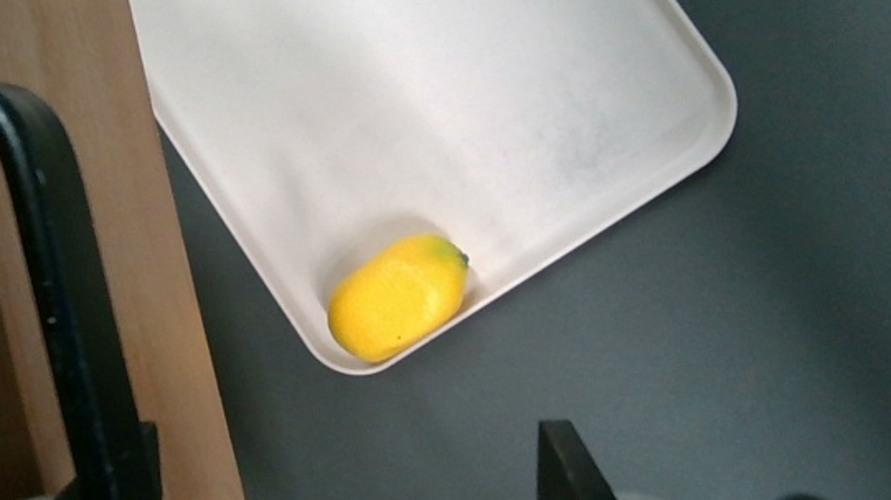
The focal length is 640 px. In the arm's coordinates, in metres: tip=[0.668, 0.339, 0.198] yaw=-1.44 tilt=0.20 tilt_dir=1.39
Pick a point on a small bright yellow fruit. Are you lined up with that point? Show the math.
Small bright yellow fruit: pixel (403, 294)
Where the gripper would land: (431, 296)
Offset right in the image ≈ -0.015 m
Offset up in the image ≈ 0.001 m
Image right, in the arm's axes = (cos(yaw), sin(yaw)) = (cos(-1.44), sin(-1.44)) = (0.130, -0.991)
Image up, in the arm's axes = (-sin(yaw), cos(yaw)) = (0.991, 0.130)
Move = offset right · image right + offset up · image up = -0.015 · (0.130, -0.991) + 0.001 · (0.991, 0.130) = (-0.001, 0.015) m
New position = tip + move = (0.668, 0.339) + (-0.001, 0.015) = (0.667, 0.354) m
Distance to move = √((-0.001)² + 0.015²) = 0.015 m
Lined up (within 0.02 m)? 0.015 < 0.02, so yes
